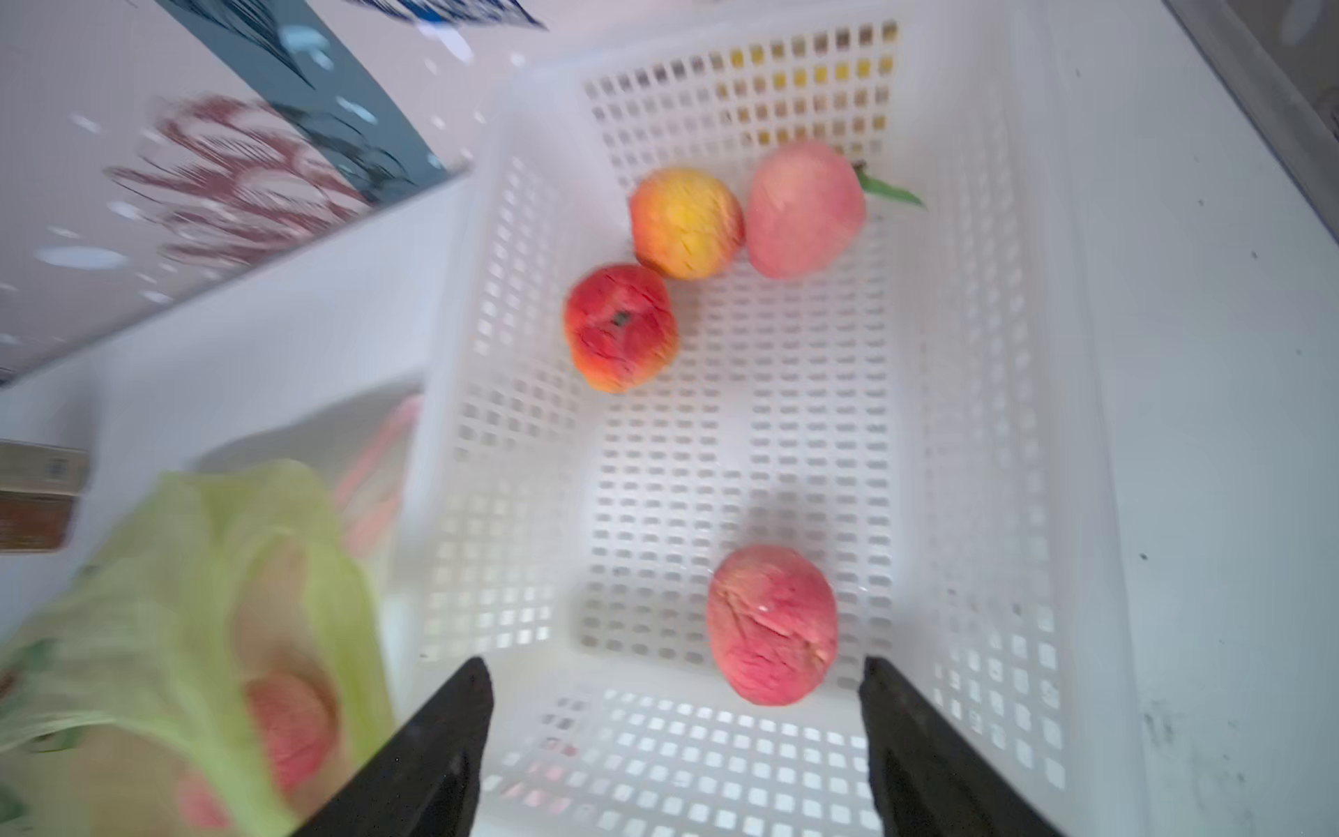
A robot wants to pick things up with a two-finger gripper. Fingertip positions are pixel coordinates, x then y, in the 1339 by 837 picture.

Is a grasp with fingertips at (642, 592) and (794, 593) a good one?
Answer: No

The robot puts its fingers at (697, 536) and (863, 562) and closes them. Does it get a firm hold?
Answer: No

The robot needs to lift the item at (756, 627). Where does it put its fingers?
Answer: [[699, 564], [852, 679]]

